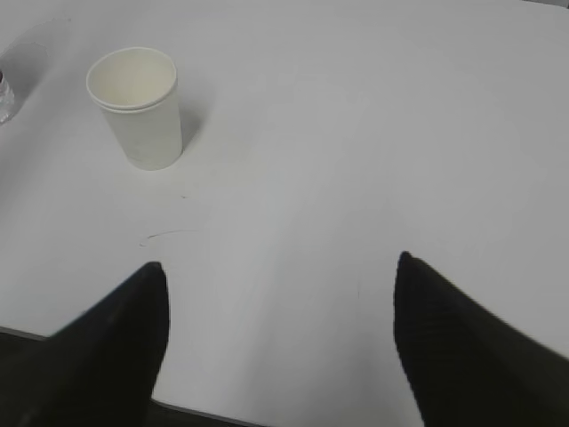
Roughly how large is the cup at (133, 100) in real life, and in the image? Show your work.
Physical size: about 10.3 cm
Opposite edges: (129, 48), (138, 166)
Apparent size = sqrt((138 - 129)^2 + (166 - 48)^2) = 118 px
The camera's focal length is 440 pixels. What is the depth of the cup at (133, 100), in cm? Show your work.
Depth = focal length * physical size / apparent size = 440 * 10.3 / 118 = 38.4 cm
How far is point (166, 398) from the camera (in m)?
0.298
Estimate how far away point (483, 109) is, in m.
0.482
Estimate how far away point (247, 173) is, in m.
0.416
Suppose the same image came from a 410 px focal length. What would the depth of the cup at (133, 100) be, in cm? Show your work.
Depth = focal length * physical size / apparent size = 410 * 10.3 / 118 = 35.8 cm
